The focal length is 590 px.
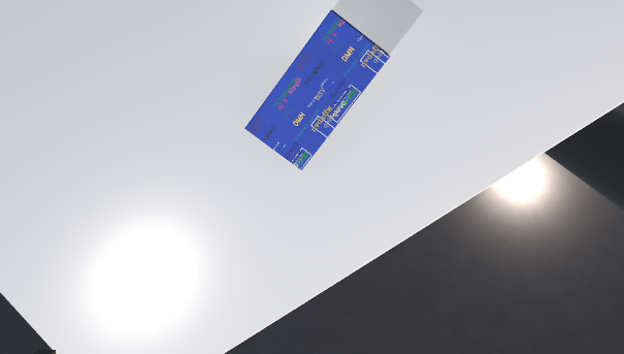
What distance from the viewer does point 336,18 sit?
1.518 ft

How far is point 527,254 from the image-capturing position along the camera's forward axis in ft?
4.655

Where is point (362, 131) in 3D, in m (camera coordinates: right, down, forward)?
(0.045, -0.041, 0.534)

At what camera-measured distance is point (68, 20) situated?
0.523m

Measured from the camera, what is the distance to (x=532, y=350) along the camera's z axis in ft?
4.877

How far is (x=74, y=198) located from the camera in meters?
0.568

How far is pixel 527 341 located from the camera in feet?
4.857

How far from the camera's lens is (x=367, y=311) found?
148.4 cm

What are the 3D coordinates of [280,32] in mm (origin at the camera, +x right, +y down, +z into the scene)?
(-28, -125, 515)

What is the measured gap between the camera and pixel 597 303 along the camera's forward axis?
1442mm
